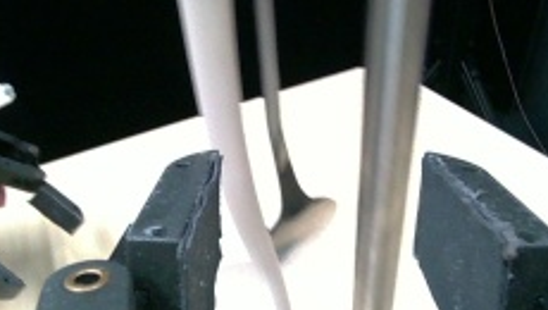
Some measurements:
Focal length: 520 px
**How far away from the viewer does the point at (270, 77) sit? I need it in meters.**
0.216 m

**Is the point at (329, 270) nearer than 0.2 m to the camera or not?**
no

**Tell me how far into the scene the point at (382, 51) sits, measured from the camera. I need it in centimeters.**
15.2 cm

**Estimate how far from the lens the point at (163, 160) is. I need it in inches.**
20.7 in

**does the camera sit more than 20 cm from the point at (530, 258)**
no

